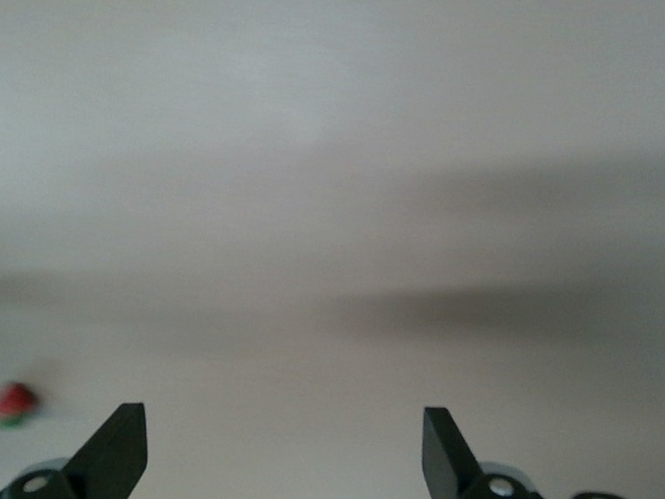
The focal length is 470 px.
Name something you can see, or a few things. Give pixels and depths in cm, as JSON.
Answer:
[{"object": "strawberry", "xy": [12, 403], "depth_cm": 40.1}]

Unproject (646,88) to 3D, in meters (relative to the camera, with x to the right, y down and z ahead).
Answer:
(0.174, -0.090, 0.264)

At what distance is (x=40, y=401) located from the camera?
412 mm

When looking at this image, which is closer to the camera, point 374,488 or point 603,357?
point 603,357

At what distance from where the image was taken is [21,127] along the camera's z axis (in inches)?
13.55

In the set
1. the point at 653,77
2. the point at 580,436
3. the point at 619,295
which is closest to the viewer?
the point at 653,77

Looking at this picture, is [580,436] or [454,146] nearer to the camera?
[454,146]

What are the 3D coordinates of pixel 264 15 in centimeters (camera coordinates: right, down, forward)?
(-4.2, -14.7, 29.1)

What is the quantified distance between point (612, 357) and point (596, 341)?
1.5cm

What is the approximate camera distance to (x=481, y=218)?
0.980ft

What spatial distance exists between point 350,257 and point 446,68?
0.436 ft

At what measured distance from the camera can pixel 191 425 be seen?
38.5 cm

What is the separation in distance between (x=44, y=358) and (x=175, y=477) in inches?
6.04

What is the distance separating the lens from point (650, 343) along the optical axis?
0.300m

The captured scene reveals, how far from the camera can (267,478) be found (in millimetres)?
385

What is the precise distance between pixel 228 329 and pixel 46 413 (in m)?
0.206

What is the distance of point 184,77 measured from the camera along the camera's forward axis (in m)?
0.311

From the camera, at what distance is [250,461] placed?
0.383 metres
